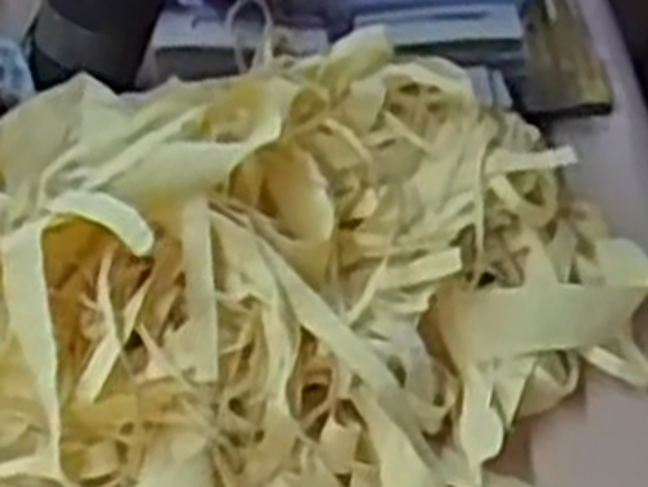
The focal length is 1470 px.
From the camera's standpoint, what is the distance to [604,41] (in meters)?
0.745

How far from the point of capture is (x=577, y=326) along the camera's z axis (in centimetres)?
50.4

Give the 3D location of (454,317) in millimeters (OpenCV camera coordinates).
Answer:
(46, 26, 511)

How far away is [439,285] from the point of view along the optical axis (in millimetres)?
497

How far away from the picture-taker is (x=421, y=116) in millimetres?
563

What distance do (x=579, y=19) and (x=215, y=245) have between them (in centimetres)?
34.3

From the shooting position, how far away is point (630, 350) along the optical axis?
0.507 m

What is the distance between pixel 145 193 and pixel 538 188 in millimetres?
151

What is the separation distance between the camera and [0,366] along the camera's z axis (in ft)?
1.599

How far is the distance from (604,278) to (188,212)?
14.9 centimetres

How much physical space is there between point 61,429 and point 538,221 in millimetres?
183

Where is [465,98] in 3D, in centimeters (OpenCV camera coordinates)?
(5.3, -5.4, 55.0)

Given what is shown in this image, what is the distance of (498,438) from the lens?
0.465 metres

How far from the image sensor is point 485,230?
0.523 m

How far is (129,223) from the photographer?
449 mm

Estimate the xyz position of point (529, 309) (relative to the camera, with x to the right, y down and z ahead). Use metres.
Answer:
(0.071, 0.023, 0.503)

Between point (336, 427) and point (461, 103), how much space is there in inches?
5.80

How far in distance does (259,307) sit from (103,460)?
70 mm
